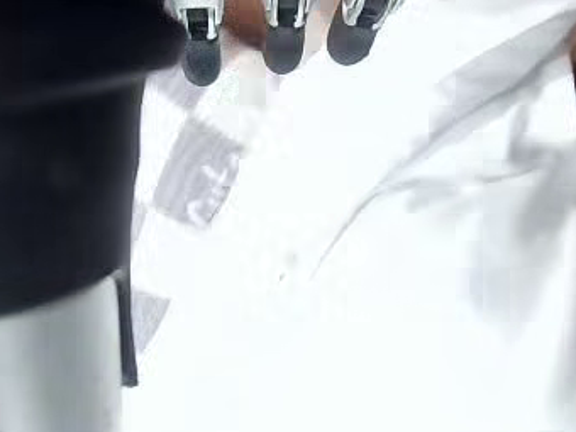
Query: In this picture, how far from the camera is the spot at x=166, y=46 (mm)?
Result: 60 mm
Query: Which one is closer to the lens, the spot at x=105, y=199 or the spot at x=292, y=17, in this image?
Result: The spot at x=105, y=199
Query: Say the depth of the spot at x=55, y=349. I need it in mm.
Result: 66 mm
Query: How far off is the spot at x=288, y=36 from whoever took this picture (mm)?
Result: 169 mm
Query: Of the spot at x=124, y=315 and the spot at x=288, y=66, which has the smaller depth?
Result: The spot at x=124, y=315
